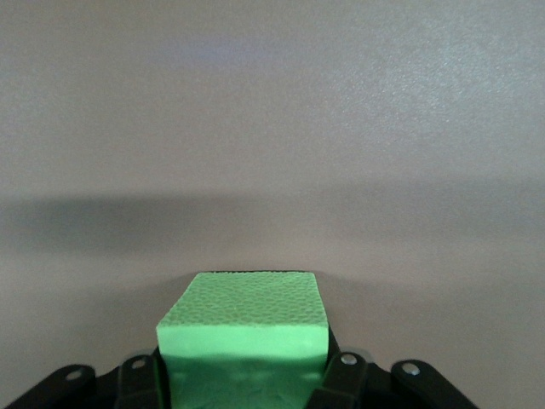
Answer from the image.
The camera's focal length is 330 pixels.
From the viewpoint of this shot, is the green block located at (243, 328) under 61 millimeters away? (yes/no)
no
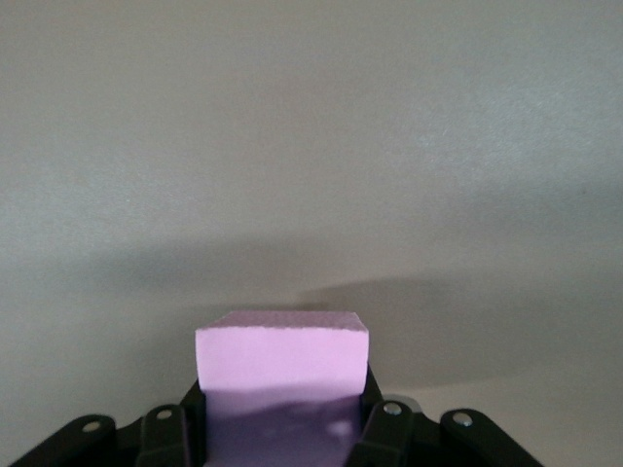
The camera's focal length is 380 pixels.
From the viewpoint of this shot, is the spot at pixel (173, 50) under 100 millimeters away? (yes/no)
no
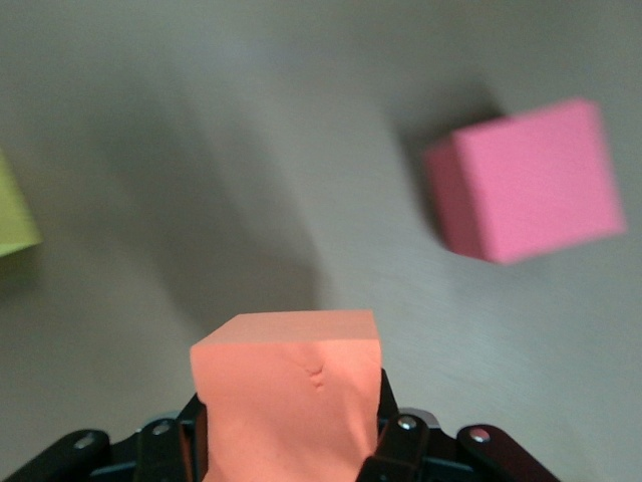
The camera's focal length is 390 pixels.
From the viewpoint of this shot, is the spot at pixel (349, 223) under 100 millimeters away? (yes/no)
no
